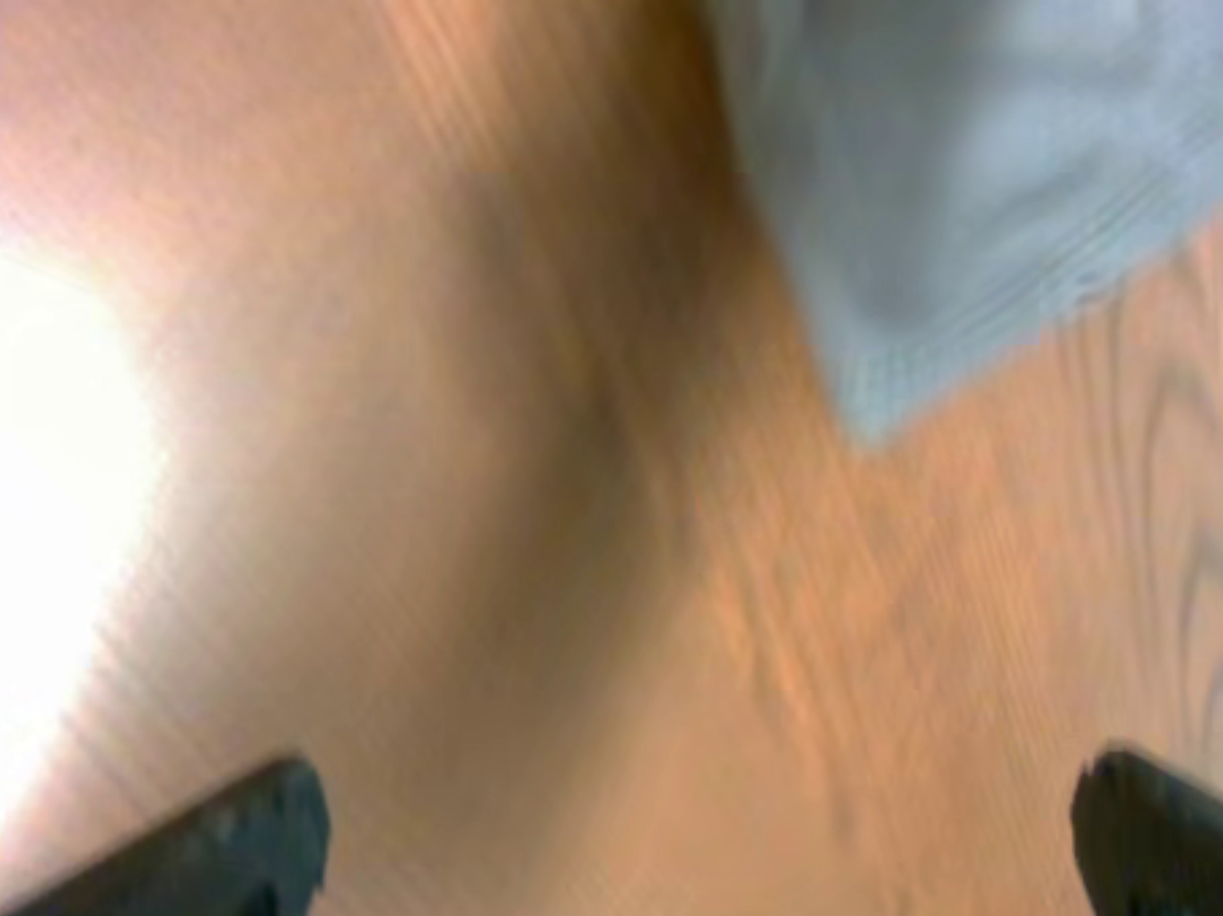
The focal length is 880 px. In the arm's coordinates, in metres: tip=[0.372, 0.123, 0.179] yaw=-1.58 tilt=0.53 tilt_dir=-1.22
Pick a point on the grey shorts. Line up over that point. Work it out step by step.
Grey shorts: pixel (1016, 162)
Spot straight below the gripper: (379, 439)
Error right in the image ≈ 0.209 m
Error up in the image ≈ 0.085 m
Image right, in the arm's axes = (cos(yaw), sin(yaw)) = (cos(-1.58), sin(-1.58)) = (-0.009, -1.000)
Image up, in the arm's axes = (-sin(yaw), cos(yaw)) = (1.000, -0.009)
Move = error right × image right + error up × image up = 0.209 × (-0.009, -1.000) + 0.085 × (1.000, -0.009) = (0.083, -0.210) m
Goal = tip + move = (0.372, 0.123) + (0.083, -0.210) = (0.455, -0.087) m
Length of the move = √(0.083² + (-0.210)²) = 0.226 m
Lined up before the move (within 0.02 m)? 0.226 ≥ 0.02, so no
